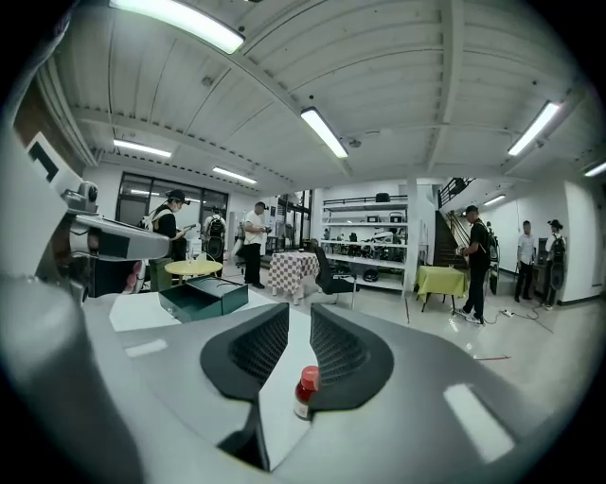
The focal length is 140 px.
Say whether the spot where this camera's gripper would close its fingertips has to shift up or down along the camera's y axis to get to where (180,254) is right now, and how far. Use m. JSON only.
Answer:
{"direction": "down", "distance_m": 0.214}

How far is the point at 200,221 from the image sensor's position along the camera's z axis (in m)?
4.190

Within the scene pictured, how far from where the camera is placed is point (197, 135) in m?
2.034

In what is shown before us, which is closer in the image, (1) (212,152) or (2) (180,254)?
(2) (180,254)

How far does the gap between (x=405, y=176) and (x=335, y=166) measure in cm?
172.0

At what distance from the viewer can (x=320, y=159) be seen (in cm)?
306.5

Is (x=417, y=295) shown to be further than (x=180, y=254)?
Yes

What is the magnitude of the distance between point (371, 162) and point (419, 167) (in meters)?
1.159

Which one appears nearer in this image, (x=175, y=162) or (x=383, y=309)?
(x=383, y=309)

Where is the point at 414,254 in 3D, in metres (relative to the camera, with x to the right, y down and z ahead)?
(2.376, 0.371, 2.564)

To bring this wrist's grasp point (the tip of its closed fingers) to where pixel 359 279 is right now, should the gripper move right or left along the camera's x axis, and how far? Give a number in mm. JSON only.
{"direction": "right", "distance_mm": 1318}

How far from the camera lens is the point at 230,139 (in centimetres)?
230.0

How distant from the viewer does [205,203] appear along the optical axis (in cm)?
431.4

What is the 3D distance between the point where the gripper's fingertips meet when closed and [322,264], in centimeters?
188.3

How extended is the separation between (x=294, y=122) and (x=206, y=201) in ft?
13.145

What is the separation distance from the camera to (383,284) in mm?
2741

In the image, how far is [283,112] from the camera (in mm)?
1723

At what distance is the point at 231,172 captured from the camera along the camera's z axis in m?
3.072

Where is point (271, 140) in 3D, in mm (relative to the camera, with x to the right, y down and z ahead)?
(-581, -1864, 2421)

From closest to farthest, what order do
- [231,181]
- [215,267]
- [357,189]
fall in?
1. [215,267]
2. [231,181]
3. [357,189]

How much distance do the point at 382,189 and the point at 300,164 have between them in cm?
490.6

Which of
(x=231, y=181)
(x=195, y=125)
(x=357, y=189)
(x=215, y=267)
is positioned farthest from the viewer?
(x=357, y=189)

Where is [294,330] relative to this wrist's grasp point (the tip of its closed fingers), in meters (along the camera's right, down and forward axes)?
(-0.014, 0.245, 0.305)

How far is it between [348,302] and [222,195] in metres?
5.201

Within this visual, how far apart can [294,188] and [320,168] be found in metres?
1.307

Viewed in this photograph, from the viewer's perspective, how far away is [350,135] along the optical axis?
83.44 inches

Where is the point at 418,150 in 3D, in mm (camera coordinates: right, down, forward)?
(2302, -1714, 2114)
